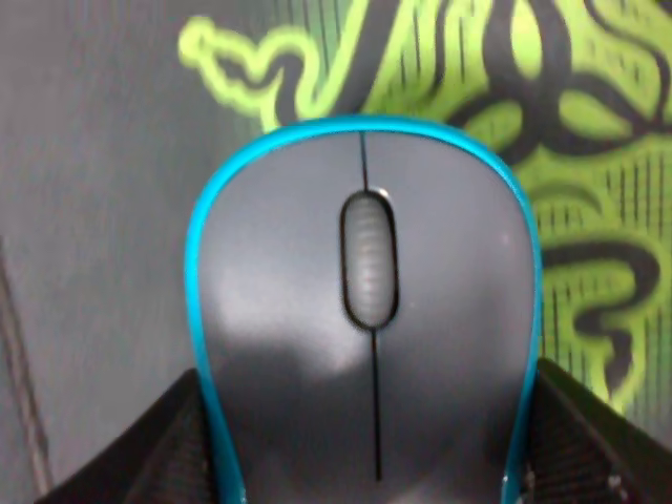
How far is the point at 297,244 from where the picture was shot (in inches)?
3.68

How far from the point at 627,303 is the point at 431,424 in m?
0.117

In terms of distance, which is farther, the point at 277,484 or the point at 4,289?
the point at 4,289

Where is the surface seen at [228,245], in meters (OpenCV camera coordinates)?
(-0.017, -0.001, 0.094)

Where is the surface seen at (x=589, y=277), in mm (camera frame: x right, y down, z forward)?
(71, 6, 185)

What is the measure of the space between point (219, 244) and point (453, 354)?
3.8 cm

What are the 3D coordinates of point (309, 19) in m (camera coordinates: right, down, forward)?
(-0.008, -0.061, 0.165)

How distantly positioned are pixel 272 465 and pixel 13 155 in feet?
0.389

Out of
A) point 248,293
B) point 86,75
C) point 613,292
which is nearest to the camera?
point 248,293

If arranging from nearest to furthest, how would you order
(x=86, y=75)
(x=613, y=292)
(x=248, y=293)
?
(x=248, y=293) < (x=86, y=75) < (x=613, y=292)

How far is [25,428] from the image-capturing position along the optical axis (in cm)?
17.7

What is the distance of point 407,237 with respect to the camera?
0.094 m

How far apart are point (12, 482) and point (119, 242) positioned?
0.072 meters

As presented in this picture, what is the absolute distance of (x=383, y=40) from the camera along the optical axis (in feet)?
0.550

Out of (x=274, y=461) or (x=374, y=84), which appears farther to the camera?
(x=374, y=84)

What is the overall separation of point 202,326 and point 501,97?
0.374 feet

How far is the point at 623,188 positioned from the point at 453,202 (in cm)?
10.7

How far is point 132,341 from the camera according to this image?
0.178m

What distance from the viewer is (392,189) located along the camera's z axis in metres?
0.094

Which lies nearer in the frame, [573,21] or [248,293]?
[248,293]

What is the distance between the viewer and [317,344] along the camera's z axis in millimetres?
94

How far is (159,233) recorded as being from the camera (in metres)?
0.173

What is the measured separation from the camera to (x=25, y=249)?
17.1 cm
